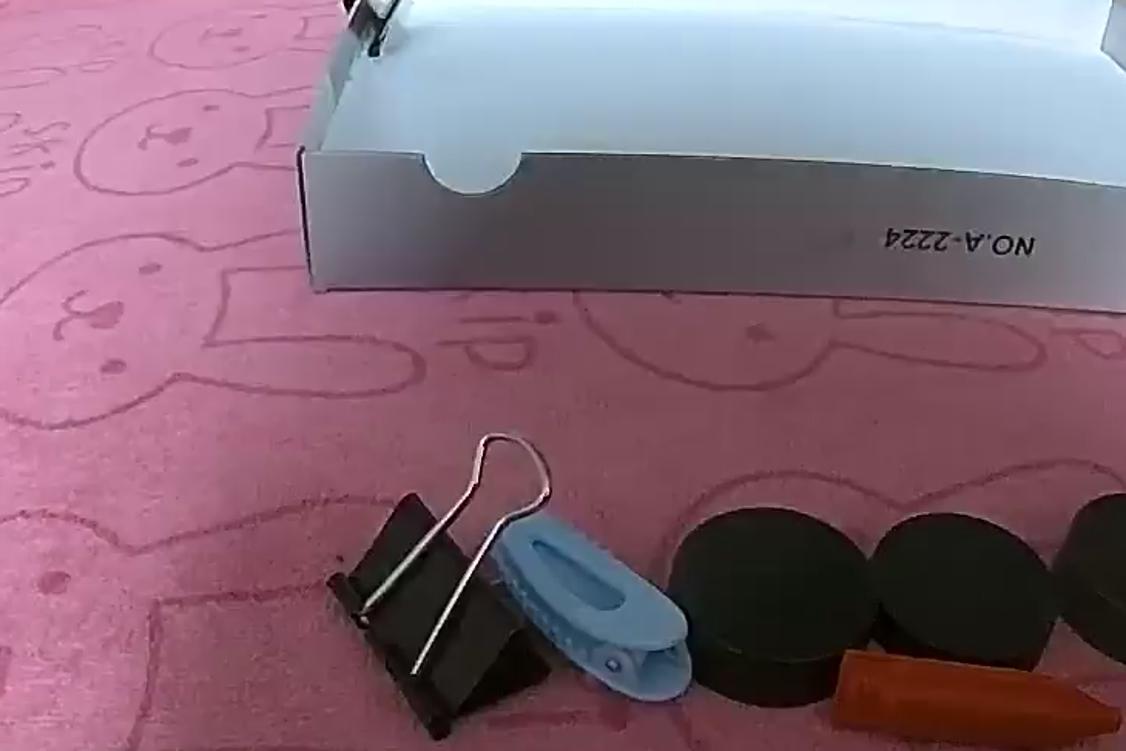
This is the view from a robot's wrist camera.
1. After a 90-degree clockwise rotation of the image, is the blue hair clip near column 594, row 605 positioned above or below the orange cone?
Above.
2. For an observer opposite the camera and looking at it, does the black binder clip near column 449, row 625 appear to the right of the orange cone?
Yes.
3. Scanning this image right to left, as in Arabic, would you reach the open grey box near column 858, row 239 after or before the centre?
Before.
